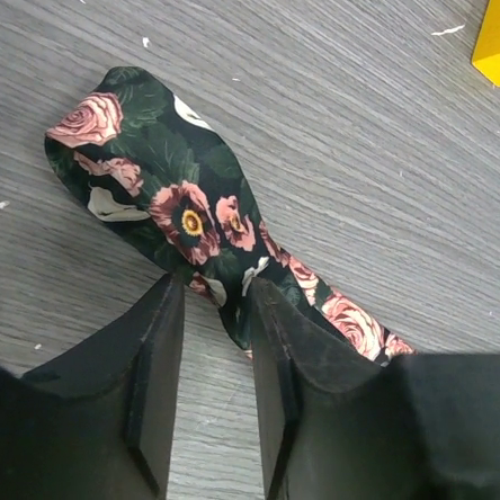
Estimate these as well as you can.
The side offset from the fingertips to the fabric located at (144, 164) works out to 2.0 cm left.
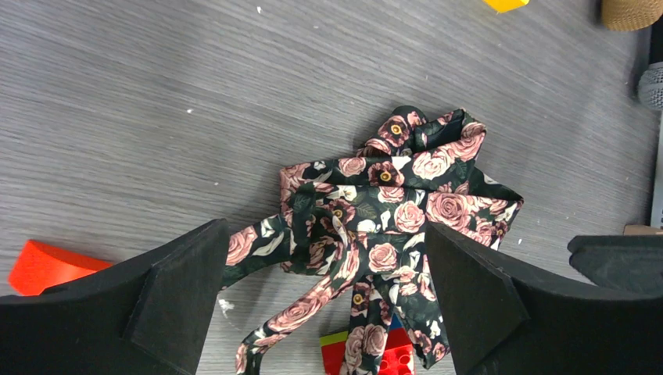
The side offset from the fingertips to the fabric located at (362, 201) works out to 2.3 cm right.
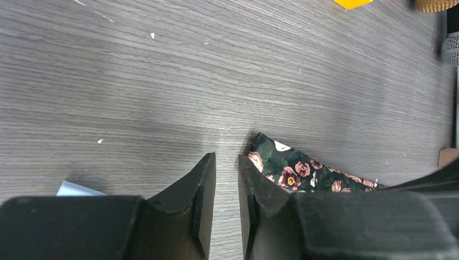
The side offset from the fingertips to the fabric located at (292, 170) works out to 5.7 cm right.
